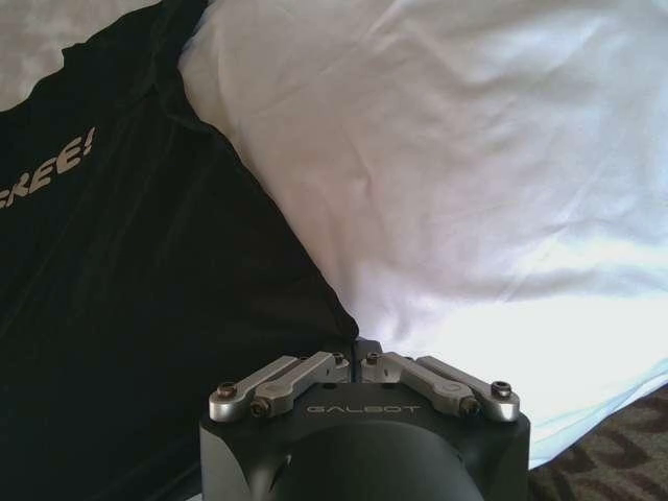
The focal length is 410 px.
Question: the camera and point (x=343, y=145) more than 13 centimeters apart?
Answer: yep

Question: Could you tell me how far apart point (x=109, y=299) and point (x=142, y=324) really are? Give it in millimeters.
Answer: 42

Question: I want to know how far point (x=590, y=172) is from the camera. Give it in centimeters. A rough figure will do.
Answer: 24

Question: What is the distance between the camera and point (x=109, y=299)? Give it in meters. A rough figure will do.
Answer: 0.32

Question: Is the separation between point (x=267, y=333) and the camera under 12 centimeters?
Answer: nope

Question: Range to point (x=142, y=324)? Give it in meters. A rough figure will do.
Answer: 0.30

